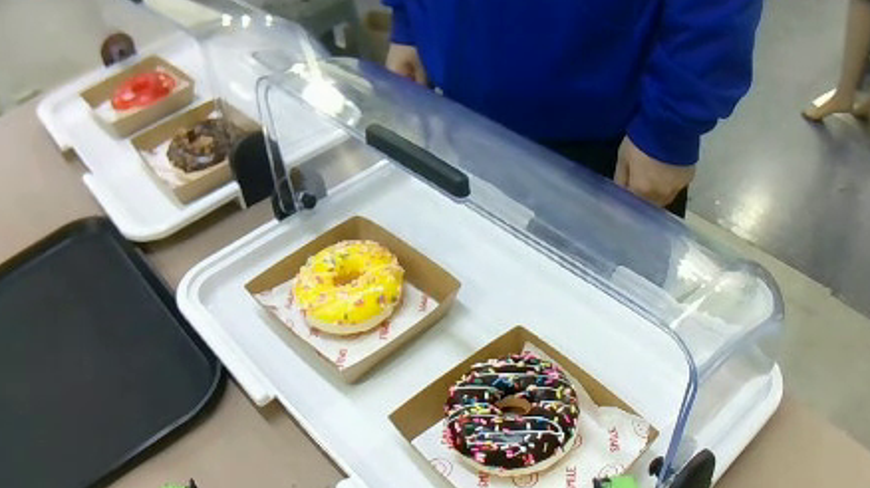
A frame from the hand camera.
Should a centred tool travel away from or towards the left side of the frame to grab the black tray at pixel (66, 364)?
Towards

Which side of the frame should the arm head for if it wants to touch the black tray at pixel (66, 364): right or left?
Left

